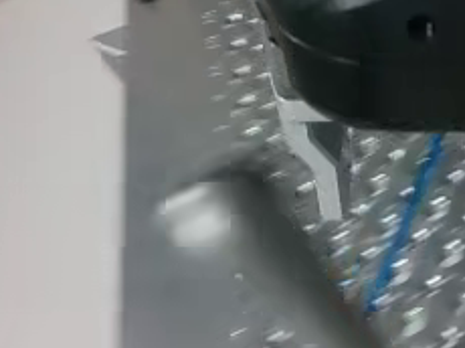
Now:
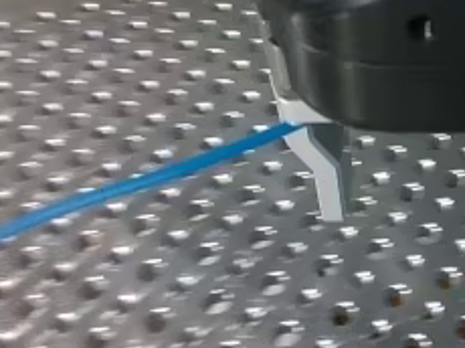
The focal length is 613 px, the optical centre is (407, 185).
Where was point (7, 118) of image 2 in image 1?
out of view
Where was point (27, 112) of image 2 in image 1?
out of view
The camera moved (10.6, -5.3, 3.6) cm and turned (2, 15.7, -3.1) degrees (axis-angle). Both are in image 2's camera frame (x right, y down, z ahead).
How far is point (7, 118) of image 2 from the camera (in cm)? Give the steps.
Match in image 1: out of view, so can't triangulate
Depth: about 25.8 cm
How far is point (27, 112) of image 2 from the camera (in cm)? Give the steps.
Match in image 1: out of view, so can't triangulate
Depth: about 26.0 cm
